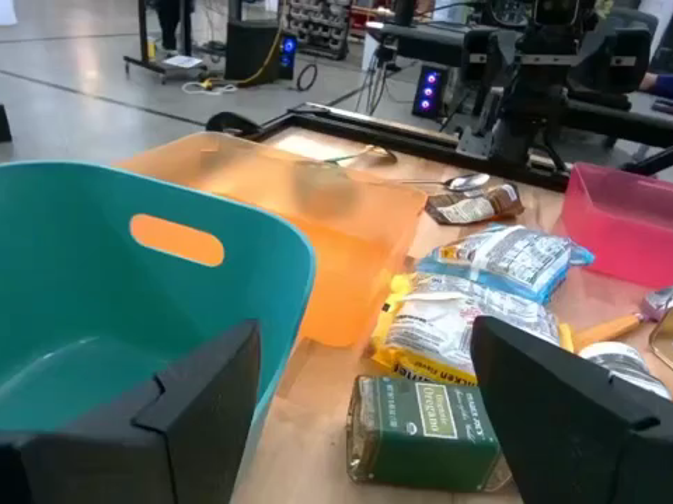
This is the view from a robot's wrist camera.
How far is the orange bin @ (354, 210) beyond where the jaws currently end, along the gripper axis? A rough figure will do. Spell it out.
thirty-six centimetres
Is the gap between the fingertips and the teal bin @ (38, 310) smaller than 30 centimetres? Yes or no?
yes
